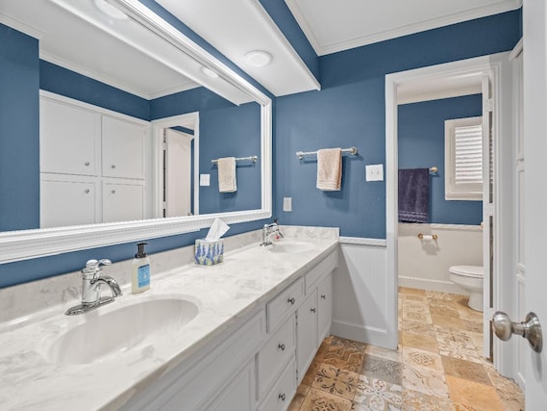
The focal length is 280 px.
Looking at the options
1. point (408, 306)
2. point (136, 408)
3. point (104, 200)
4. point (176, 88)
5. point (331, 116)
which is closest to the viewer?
point (136, 408)

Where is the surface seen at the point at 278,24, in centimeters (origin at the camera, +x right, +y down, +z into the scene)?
(3, -108, 167)

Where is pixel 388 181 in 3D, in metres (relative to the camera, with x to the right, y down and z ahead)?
(0.86, -0.18, 2.10)

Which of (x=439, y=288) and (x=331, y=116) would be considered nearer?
(x=331, y=116)

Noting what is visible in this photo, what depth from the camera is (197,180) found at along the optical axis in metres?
1.69

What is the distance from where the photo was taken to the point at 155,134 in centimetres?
134

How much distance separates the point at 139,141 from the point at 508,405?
2.39 metres

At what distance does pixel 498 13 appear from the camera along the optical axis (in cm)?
184

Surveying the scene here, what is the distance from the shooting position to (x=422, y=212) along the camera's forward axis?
335 cm

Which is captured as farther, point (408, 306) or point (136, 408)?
point (408, 306)

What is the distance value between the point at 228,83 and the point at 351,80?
1.01 metres

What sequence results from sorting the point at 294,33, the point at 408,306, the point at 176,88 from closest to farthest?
the point at 176,88, the point at 294,33, the point at 408,306

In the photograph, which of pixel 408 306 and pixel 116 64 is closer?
pixel 116 64

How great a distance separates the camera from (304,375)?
1.74 meters

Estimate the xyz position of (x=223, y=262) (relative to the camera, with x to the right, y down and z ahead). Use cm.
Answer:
(-28, 32, 158)

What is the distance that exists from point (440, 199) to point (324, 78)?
81.1 inches

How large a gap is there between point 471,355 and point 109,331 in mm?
2360

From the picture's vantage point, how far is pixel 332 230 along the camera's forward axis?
2.30 metres

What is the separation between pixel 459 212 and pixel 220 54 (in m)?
3.02

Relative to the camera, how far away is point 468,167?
319 cm

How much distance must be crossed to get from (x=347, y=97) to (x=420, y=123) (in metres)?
1.65

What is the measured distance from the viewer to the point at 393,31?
2.08 m

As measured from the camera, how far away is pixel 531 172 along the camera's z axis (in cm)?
57
